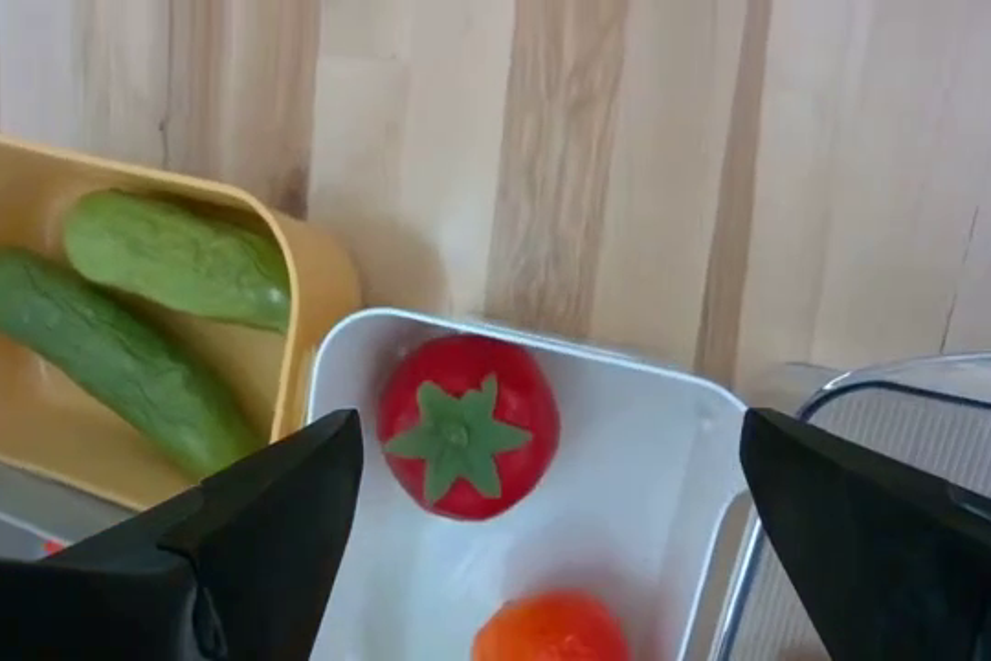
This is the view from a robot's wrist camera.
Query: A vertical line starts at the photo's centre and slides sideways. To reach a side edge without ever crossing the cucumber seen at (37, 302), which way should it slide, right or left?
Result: Right.
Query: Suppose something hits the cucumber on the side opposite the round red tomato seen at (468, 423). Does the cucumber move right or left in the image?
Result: Right.
